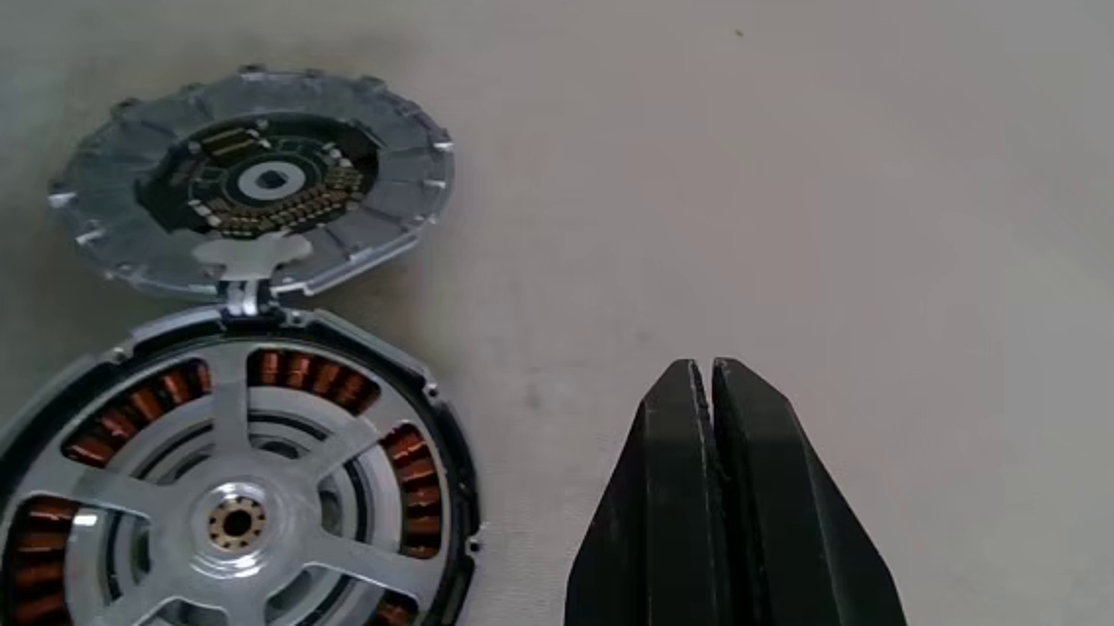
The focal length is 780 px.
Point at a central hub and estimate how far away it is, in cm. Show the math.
Position in the image: (238, 519)
Edges: (208, 523), (265, 523)
Size in the image = 265 - 208 = 57 px
Real size ≈ 1.1 cm
Depth = focal length * real size / size in the image = 780 * 1.1 / 57 = 15.1 cm
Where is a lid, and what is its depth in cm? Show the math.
Position in the image: (267, 183)
Edges: (76, 237), (446, 133)
Size in the image = sqrt((446 - 76)^2 + (237 - 133)^2) = 384 px
Real size ≈ 8.8 cm
Depth = focal length * real size / size in the image = 780 * 8.8 / 384 = 17.9 cm
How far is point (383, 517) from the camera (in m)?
0.156
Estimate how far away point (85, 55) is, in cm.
21.7
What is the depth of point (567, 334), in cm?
20.9
